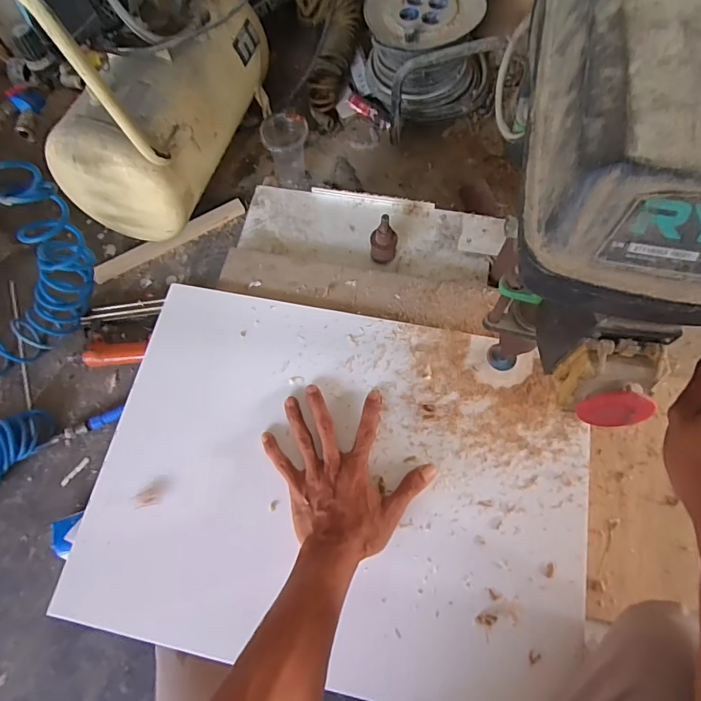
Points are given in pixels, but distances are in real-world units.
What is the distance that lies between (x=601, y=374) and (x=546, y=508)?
262 millimetres

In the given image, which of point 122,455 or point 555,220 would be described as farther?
point 122,455

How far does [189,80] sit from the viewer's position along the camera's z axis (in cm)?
75.0

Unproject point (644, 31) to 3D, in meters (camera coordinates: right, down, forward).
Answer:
(0.143, -0.155, 0.230)

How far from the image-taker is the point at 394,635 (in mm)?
439

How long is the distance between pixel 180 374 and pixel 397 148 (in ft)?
2.269

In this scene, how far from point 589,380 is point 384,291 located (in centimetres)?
33.7

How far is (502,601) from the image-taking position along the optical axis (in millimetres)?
447

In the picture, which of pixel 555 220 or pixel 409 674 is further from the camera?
pixel 409 674

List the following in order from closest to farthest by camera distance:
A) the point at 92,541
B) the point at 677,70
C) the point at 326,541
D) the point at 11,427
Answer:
the point at 677,70 → the point at 326,541 → the point at 92,541 → the point at 11,427

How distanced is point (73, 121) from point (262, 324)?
434 mm

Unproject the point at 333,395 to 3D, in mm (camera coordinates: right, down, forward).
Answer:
(-20, 54, 530)

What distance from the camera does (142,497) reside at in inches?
18.84

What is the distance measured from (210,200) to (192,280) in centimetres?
17.7

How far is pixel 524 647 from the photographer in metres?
0.431

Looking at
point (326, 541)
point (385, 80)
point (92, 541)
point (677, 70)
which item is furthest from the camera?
point (385, 80)

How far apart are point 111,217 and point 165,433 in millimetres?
446

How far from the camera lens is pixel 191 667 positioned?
1.644 feet

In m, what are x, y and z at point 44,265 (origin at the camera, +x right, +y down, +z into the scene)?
(-0.447, -0.124, 0.651)

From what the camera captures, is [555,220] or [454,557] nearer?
[555,220]

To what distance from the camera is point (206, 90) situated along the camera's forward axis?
0.778 metres

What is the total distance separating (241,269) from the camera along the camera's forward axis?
23.73 inches

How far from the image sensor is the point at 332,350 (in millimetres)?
551
